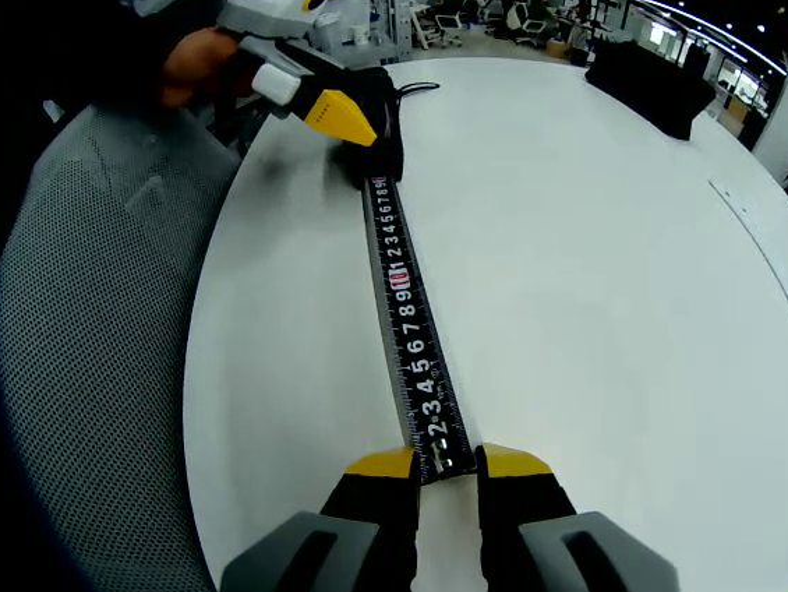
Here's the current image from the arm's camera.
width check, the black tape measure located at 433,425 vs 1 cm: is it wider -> Yes.
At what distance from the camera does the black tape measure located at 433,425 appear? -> 12.0 cm.
